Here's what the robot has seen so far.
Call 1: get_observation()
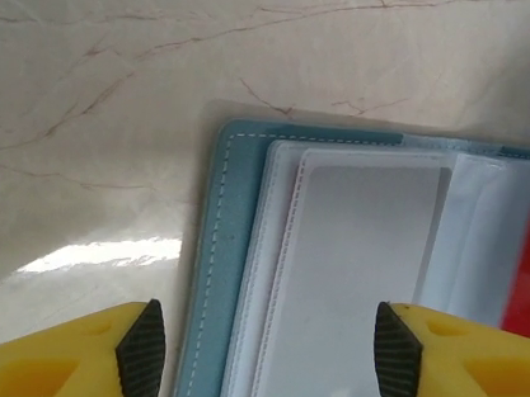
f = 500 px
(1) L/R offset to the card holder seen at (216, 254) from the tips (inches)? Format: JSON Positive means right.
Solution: {"right_in": -0.5}
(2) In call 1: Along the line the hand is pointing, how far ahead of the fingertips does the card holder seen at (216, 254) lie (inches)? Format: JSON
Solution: {"estimate_in": 1.2}
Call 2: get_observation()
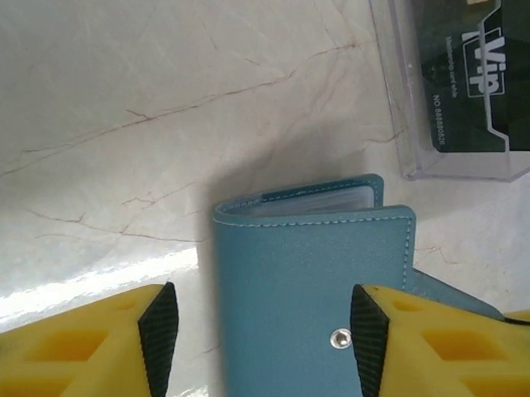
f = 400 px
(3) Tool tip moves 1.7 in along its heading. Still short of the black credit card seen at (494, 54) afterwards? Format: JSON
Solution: {"estimate": true}
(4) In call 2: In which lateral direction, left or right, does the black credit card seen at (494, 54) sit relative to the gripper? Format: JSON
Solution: {"estimate": "right"}
